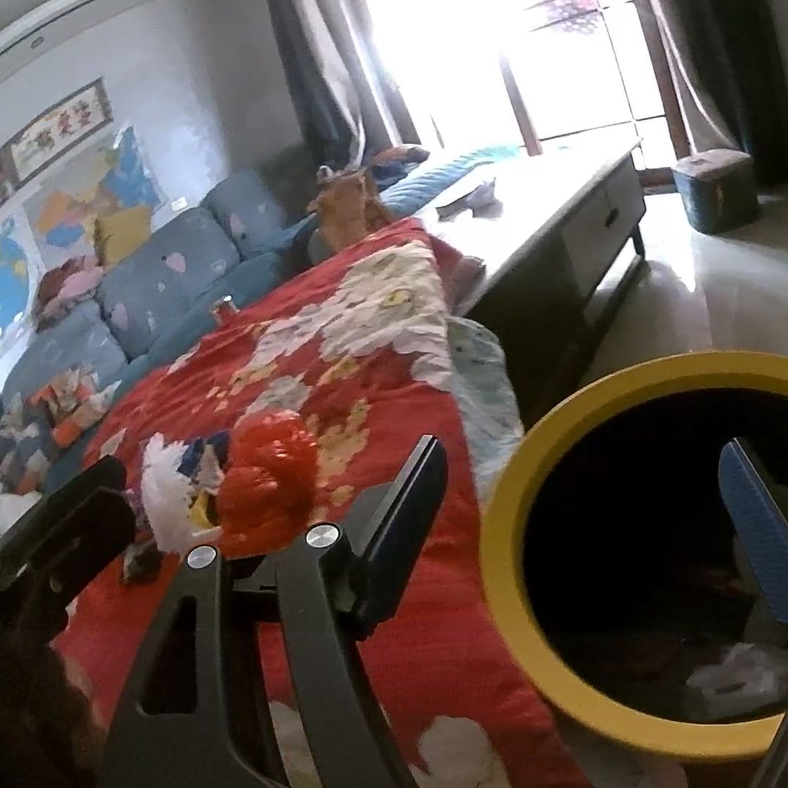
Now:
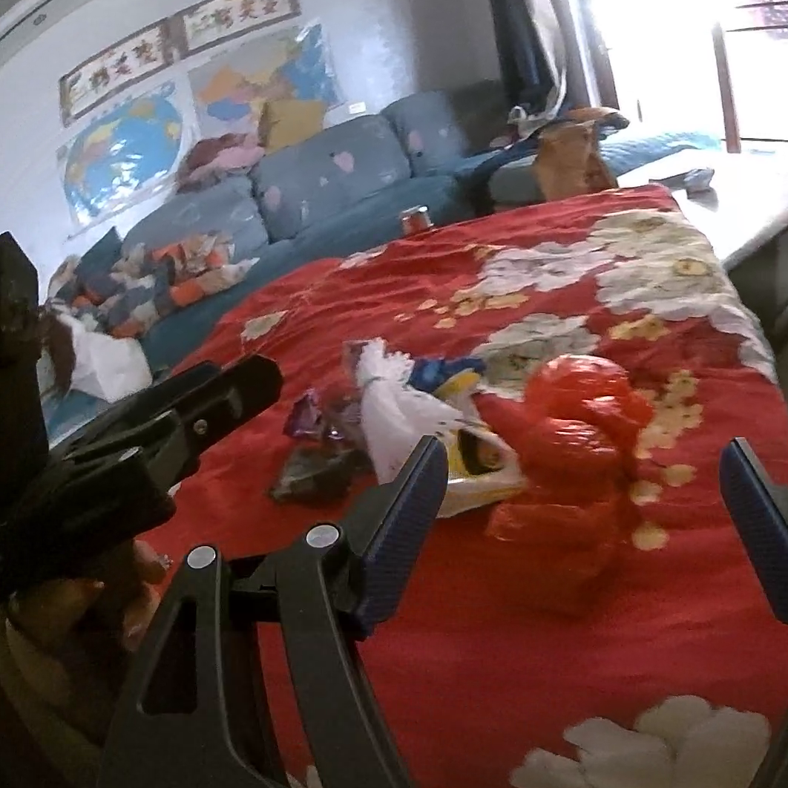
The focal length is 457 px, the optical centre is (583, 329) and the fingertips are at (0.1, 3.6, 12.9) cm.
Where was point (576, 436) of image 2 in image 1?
[244, 479]
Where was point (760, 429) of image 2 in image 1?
[410, 439]
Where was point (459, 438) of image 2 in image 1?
[205, 500]
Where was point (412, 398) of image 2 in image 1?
[166, 476]
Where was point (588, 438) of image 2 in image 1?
[252, 478]
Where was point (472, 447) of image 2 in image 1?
[217, 506]
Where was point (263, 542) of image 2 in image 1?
[121, 620]
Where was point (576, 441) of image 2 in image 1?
[243, 483]
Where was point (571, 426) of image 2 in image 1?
[243, 472]
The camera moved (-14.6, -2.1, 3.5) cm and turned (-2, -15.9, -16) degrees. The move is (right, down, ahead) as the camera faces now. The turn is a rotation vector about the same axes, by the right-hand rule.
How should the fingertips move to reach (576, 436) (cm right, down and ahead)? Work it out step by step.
Match in image 1: (244, 479)
Lens distortion: too large to triangulate
Estimated depth: about 21.3 cm
Right of the camera = (x - centre x) * depth / focal length = (576 - 583) * 21.3 / 457 = -0.3 cm
Down from the camera = (y - centre y) * depth / focal length = (436 - 329) * 21.3 / 457 = 5.0 cm
From the fingertips = (right, down, depth) - fingertips = (-0.3, 5.0, 21.3) - (0.1, 3.6, 12.9) = (-0.4, 1.4, 8.4) cm
Between the fingers? no
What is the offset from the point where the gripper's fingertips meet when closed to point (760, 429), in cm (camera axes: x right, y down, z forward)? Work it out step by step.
Match in image 1: (410, 439)
Lens distortion: too large to triangulate
Estimated depth: about 24.8 cm
Right of the camera: about 10.3 cm
Down from the camera: about 5.9 cm
From the fingertips = (right, down, depth) - fingertips = (10.3, 5.9, 24.8) - (0.1, 3.6, 12.9) = (10.2, 2.3, 11.9) cm
Between the fingers? no
